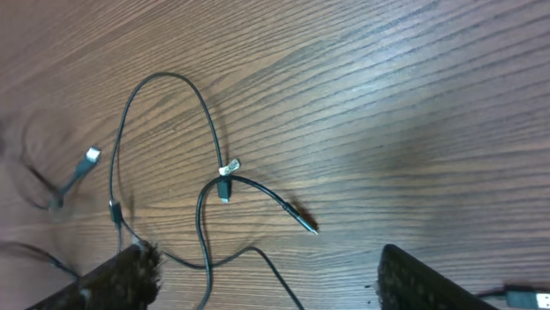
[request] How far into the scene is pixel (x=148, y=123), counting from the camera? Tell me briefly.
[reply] The camera is separated from pixel (x=148, y=123) by 0.334 meters.
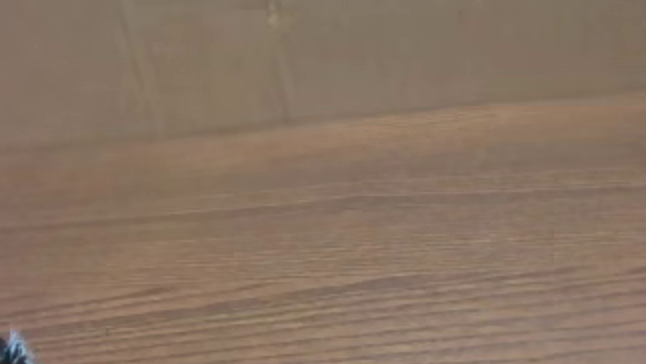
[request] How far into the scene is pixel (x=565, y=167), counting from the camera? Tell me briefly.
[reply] The camera is separated from pixel (x=565, y=167) by 0.490 meters.
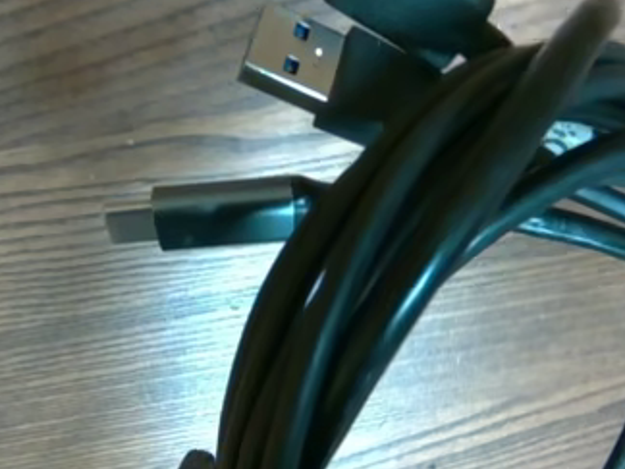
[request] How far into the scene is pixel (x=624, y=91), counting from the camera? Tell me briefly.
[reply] The camera is separated from pixel (x=624, y=91) by 0.087 meters.
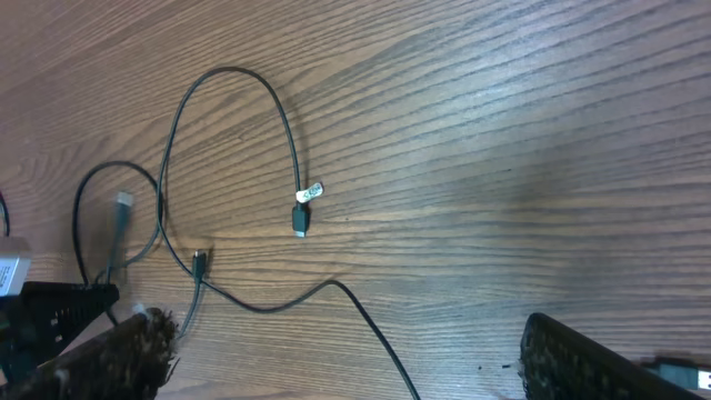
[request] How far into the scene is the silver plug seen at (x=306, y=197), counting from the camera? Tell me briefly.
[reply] The camera is separated from the silver plug seen at (x=306, y=197) by 0.296 meters.
